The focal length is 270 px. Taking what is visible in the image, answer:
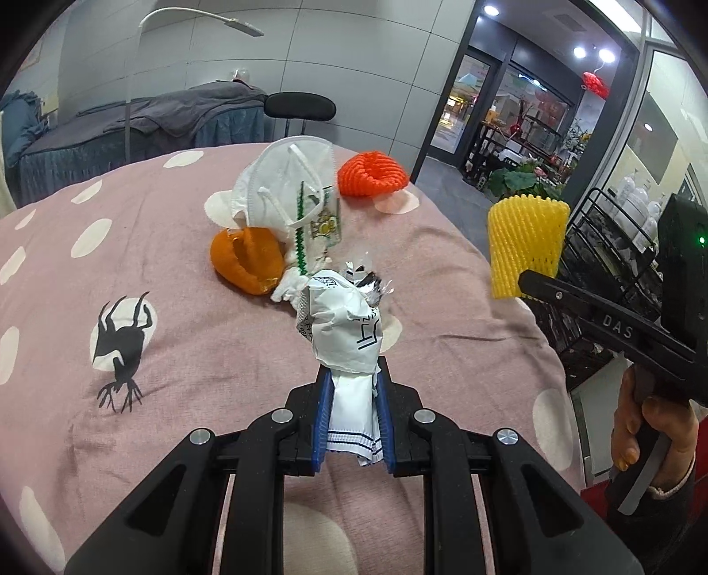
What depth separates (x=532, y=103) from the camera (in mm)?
2772

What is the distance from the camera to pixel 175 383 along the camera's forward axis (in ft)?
0.429

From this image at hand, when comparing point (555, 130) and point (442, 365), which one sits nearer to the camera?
point (442, 365)

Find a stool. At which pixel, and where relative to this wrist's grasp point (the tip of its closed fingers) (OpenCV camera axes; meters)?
[301, 109], offset (-0.234, -0.847, 0.824)

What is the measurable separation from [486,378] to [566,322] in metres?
0.996

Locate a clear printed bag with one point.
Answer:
(325, 221)

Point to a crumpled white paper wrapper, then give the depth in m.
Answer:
(348, 330), 0.104 m

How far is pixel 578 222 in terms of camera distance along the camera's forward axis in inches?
33.25

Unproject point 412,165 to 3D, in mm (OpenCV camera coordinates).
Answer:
(281, -652, 1216)

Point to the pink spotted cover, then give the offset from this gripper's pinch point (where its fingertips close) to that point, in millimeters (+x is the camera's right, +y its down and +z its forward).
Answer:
(155, 310), offset (-148, -25, 31)

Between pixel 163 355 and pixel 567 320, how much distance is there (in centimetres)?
119.0

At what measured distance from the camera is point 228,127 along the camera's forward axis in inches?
27.64

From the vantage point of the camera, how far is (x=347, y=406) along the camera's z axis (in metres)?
0.097

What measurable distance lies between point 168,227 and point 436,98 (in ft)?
4.042

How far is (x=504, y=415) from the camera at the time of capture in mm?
150

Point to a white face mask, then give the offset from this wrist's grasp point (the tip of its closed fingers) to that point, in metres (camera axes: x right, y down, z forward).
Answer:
[283, 186], offset (-0.056, -0.121, 0.064)

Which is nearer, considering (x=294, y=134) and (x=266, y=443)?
(x=266, y=443)

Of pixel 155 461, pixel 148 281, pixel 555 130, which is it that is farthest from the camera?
pixel 555 130

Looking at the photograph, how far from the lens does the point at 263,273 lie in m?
0.215

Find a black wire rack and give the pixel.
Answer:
(620, 248)

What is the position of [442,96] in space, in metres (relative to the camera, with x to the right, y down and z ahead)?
(0.391, -0.907, 0.937)

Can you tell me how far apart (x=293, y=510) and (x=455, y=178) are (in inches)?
160.12

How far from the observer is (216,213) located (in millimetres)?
251
